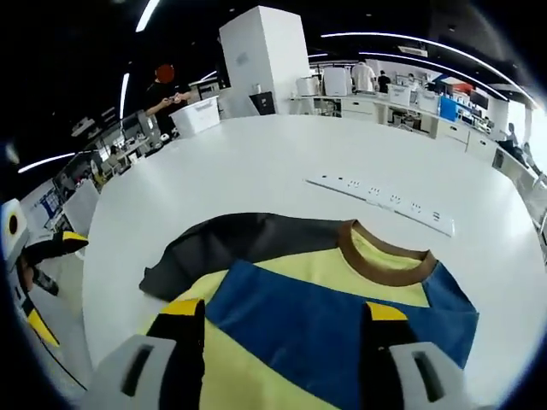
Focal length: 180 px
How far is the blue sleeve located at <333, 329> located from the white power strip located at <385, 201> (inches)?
8.9
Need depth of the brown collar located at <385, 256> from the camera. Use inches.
7.5
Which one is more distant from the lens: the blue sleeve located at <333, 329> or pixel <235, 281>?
pixel <235, 281>
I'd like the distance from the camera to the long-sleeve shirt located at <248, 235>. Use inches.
9.8
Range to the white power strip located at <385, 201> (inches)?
10.6
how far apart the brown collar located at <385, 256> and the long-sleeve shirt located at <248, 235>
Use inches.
7.3
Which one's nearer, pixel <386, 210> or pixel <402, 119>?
pixel <386, 210>
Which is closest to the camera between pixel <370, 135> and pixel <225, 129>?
pixel <370, 135>
